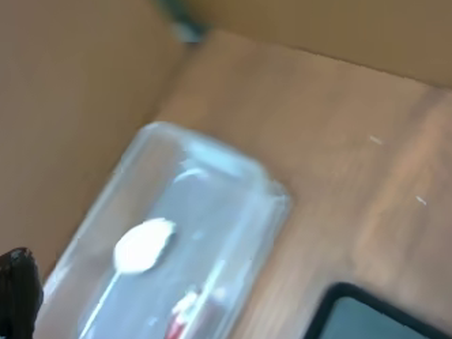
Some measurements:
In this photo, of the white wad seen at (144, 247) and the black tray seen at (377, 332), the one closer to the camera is the black tray.
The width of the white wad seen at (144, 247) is five centimetres.
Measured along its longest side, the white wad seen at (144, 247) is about nine centimetres.
